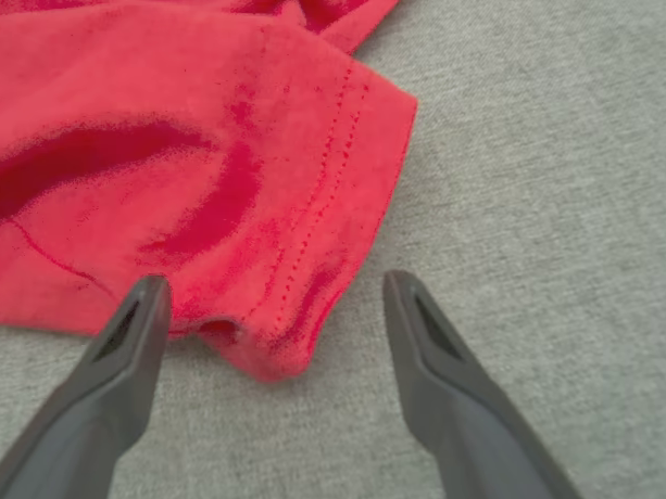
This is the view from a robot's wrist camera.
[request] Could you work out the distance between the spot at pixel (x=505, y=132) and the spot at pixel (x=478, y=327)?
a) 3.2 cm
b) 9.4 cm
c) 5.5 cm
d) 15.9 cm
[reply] c) 5.5 cm
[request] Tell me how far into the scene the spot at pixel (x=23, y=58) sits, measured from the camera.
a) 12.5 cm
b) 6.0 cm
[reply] a) 12.5 cm
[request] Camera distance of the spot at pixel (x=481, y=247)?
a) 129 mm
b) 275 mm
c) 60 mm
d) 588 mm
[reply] a) 129 mm
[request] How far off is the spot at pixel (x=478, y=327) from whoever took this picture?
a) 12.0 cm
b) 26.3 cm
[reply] a) 12.0 cm
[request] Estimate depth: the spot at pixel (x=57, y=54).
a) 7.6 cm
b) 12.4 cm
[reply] b) 12.4 cm
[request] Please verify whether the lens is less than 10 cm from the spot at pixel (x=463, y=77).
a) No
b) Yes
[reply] a) No
